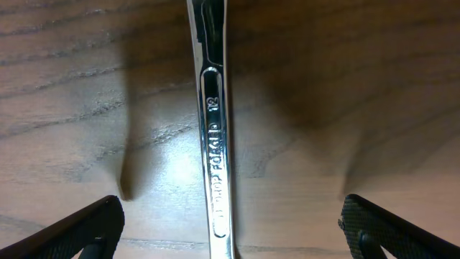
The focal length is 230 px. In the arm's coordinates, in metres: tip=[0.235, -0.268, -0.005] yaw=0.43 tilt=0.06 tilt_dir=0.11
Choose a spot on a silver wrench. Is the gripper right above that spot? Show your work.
Silver wrench: at (205, 24)
Going straight down, the gripper lands at: (227, 214)
Error right in the picture: about -0.006 m
Error up in the picture: about 0.071 m
Picture right, in the arm's axes = (cos(yaw), sin(yaw)) = (cos(0.43), sin(0.43)) = (0.909, 0.417)
Picture up, in the arm's axes = (-sin(yaw), cos(yaw)) = (-0.417, 0.909)
Move = error right * picture right + error up * picture up = -0.006 * (0.909, 0.417) + 0.071 * (-0.417, 0.909) = (-0.035, 0.062) m
Goal = tip + move = (0.235, -0.268) + (-0.035, 0.062) = (0.200, -0.206) m
Distance to move = sqrt((-0.035)^2 + 0.062^2) = 0.071 m
Lined up (within 0.02 m)? 0.071 >= 0.02, so no
